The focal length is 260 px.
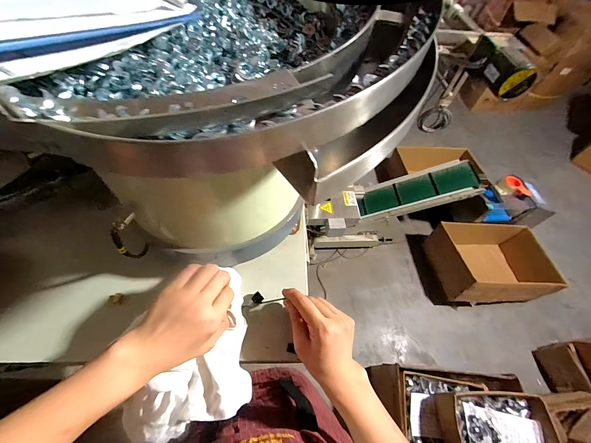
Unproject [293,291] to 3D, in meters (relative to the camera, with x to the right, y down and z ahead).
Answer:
(-0.003, 0.097, 0.359)

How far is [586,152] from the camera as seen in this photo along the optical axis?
1775 millimetres

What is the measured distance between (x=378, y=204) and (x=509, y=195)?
0.671 metres

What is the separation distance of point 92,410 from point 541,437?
1.217 m

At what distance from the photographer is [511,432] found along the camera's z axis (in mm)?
809

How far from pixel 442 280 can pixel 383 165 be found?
80.2 cm

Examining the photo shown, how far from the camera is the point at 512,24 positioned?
179.1cm

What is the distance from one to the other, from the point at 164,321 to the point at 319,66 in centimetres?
28.8

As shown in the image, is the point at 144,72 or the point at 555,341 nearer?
the point at 144,72

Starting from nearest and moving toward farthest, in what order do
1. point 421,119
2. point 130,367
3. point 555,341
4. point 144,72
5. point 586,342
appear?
1. point 144,72
2. point 130,367
3. point 421,119
4. point 586,342
5. point 555,341

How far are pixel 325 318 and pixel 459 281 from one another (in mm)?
1219

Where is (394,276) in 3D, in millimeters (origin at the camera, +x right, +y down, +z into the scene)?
(552, 308, 1441)

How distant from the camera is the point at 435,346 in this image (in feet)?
4.443

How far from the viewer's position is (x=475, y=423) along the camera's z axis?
83.0 centimetres

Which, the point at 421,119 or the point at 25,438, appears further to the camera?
the point at 421,119

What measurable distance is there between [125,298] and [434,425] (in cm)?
106.0

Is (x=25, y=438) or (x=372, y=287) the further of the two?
(x=372, y=287)

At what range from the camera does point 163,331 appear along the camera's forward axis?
0.279m

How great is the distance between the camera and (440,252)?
1401 millimetres

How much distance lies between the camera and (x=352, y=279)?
1418 mm

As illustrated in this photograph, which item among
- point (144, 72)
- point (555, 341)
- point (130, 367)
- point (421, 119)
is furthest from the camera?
point (555, 341)

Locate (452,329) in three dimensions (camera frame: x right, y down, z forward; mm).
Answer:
(835, 574, 1368)

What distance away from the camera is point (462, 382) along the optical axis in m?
0.975
